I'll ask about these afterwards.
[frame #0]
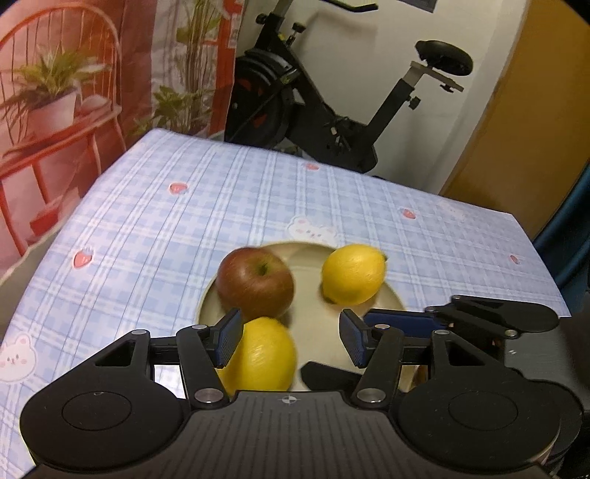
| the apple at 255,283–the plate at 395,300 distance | 14 cm |
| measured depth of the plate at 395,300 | 26 cm |
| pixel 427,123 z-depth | 104 cm |
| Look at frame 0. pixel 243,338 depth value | 17 cm |
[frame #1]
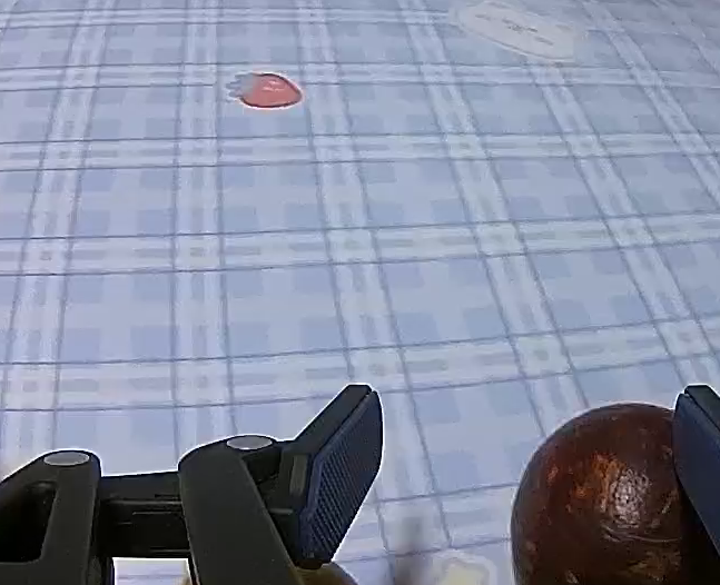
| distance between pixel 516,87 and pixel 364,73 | 7 cm |
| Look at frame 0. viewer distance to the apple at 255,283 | 20 cm |
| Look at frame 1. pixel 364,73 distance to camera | 34 cm |
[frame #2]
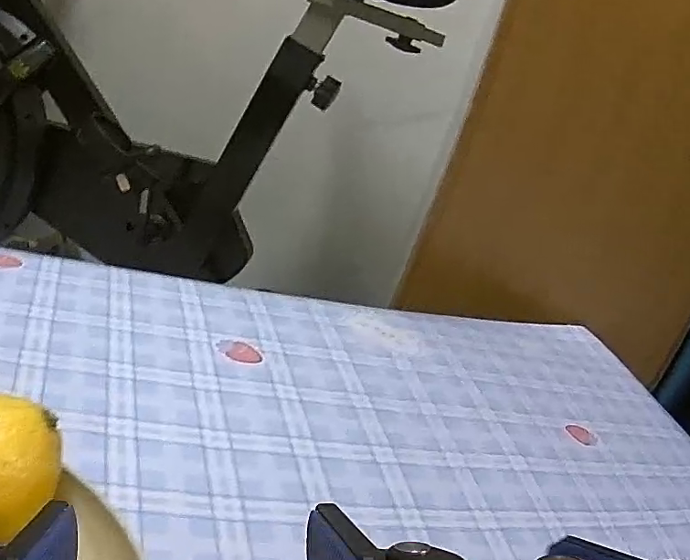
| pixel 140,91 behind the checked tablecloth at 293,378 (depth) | 88 cm |
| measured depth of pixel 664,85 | 60 cm |
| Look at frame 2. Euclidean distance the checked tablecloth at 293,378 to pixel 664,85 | 47 cm |
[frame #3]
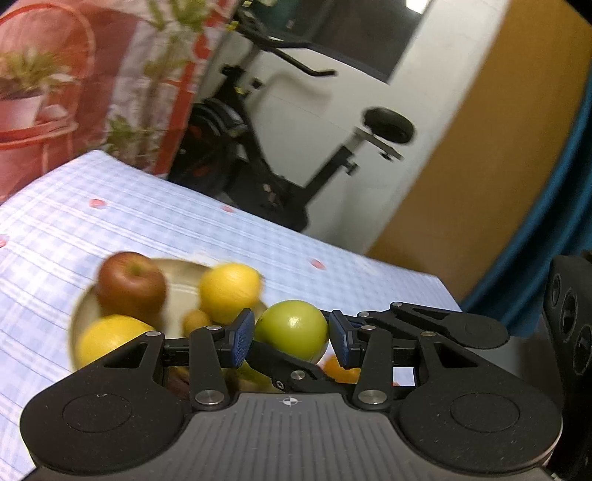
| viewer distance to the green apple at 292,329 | 14 cm |
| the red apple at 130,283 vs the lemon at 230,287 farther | the lemon |
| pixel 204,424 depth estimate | 5 cm |
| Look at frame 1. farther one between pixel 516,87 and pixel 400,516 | pixel 516,87 |
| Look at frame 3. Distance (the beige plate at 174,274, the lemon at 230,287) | 7 cm |
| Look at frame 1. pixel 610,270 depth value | 27 cm |
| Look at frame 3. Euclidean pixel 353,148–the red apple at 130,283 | 91 cm |
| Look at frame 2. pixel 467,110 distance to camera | 66 cm |
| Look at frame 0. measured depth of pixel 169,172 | 36 cm |
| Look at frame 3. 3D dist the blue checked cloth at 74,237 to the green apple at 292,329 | 27 cm |
